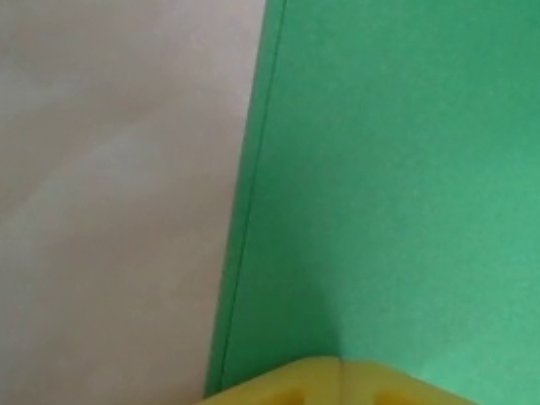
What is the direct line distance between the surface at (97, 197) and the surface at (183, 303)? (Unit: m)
0.016
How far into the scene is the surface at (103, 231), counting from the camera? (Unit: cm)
7.4
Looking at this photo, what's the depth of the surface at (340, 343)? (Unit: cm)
9.3
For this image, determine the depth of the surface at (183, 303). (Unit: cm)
8.2
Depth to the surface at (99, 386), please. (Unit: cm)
8.2
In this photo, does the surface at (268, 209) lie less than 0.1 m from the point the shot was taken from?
Yes
